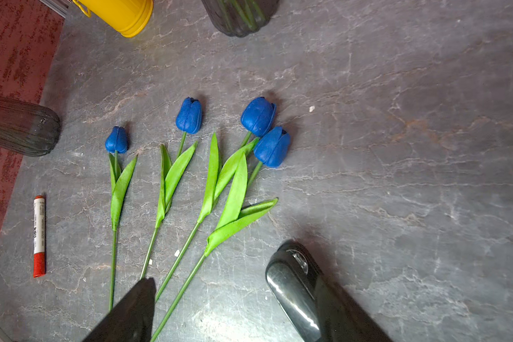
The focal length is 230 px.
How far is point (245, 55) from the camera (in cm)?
32.8
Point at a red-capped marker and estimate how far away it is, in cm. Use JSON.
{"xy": [40, 212], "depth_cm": 45.9}
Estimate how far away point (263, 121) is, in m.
0.265
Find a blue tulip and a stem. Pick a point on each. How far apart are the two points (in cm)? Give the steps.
Blue tulip: at (188, 119), depth ≈ 31.1 cm
Stem: at (202, 258), depth ≈ 28.5 cm
Gap in the image plane ≈ 16.3 cm
Depth gap = 31.1 - 28.5 = 2.6 cm
Straight-line distance = sqrt(gap in the image plane^2 + depth gap^2) = sqrt(16.3^2 + 2.6^2) = 16.5 cm
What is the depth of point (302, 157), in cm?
26.4
